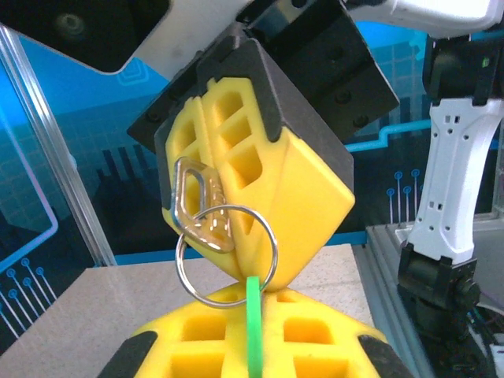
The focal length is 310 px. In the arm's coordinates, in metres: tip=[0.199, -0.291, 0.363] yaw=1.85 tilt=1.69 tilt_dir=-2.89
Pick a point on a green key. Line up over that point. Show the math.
Green key: pixel (253, 335)
Spot straight below the gripper: (256, 301)
Offset right in the image ~ 0.004 m
Offset up in the image ~ -0.030 m
Image right, in the arm's axes = (cos(yaw), sin(yaw)) = (cos(1.85), sin(1.85)) = (-0.276, 0.961)
Image up, in the arm's axes = (-sin(yaw), cos(yaw)) = (-0.961, -0.276)
Move = offset right * image right + offset up * image up = 0.004 * (-0.276, 0.961) + (-0.030) * (-0.961, -0.276) = (0.028, 0.012) m
New position = tip + move = (0.199, -0.291) + (0.028, 0.012) = (0.227, -0.279) m
Length of the move = sqrt(0.028**2 + 0.012**2) = 0.030 m
Lined up before moving (within 0.02 m)? 0.030 >= 0.02, so no
